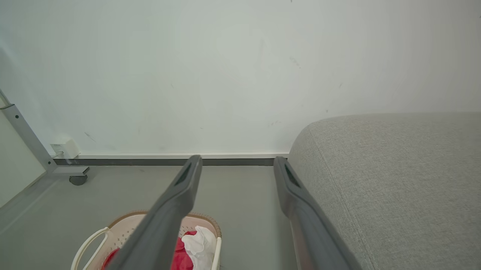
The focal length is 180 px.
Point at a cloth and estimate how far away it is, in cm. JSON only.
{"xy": [201, 242], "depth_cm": 38.9}
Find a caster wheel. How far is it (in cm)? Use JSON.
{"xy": [77, 180], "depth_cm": 79.2}
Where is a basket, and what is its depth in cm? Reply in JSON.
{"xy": [117, 233], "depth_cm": 46.6}
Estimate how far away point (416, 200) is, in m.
0.214
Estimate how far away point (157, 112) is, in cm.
72.8
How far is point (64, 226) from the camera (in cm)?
63.3
